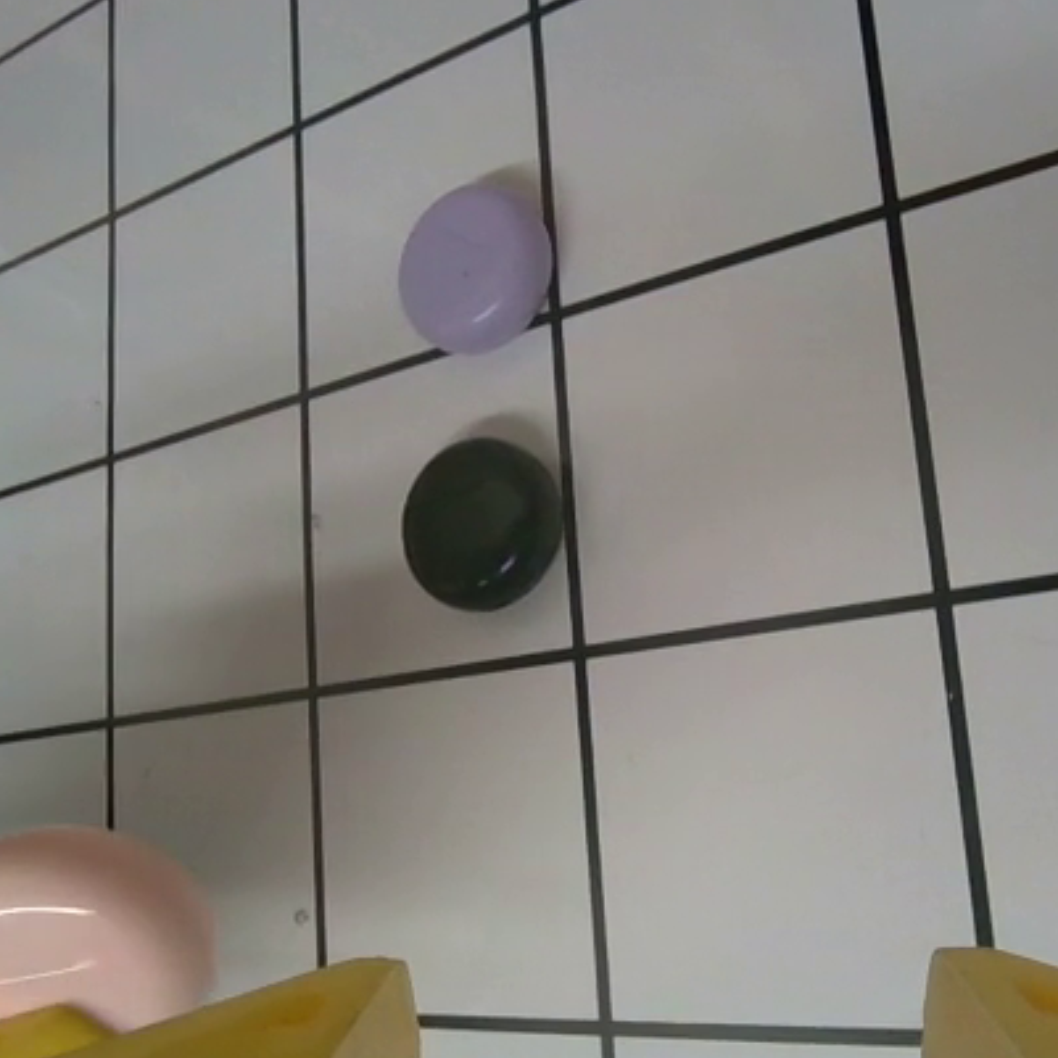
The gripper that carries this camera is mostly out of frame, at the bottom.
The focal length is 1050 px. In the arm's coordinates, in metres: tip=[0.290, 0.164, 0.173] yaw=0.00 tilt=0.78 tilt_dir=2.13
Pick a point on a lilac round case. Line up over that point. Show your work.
Lilac round case: at (478, 249)
Going straight down, the gripper lands at: (998, 880)
Gap right in the image ≈ -0.124 m
Gap up in the image ≈ 0.175 m
Image right, in the arm's axes = (cos(yaw), sin(yaw)) = (cos(0.00), sin(0.00)) = (1.000, 0.000)
Image up, in the arm's axes = (-sin(yaw), cos(yaw)) = (0.000, 1.000)
Move = gap right × image right + gap up × image up = -0.124 × (1.000, 0.000) + 0.175 × (0.000, 1.000) = (-0.124, 0.175) m
Target = tip + move = (0.290, 0.164) + (-0.124, 0.175) = (0.166, 0.339) m
Distance to move = √((-0.124)² + 0.175²) = 0.214 m
Lined up before moving (within 0.02 m)? 0.214 ≥ 0.02, so no
